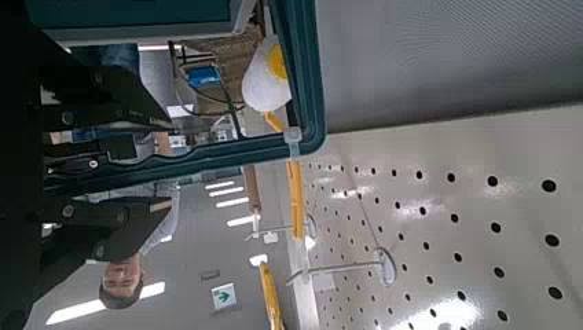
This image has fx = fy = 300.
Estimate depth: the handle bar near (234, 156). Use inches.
Roughly 5.5 inches.
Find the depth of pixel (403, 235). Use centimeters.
Roughly 26.0 centimeters from the viewpoint.
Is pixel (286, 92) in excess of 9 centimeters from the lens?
Yes
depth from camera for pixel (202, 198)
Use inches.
Depth: 164.4 inches.
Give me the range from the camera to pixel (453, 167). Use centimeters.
It's 20.1 centimeters away.
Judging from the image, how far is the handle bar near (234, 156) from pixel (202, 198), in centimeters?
Best guess: 424.3 centimeters.
